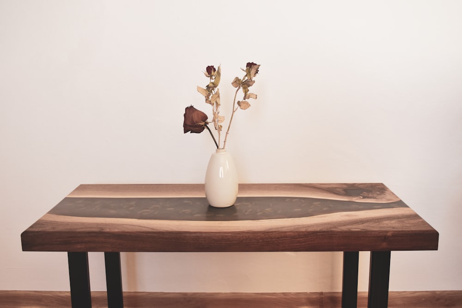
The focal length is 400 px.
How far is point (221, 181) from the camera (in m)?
1.28
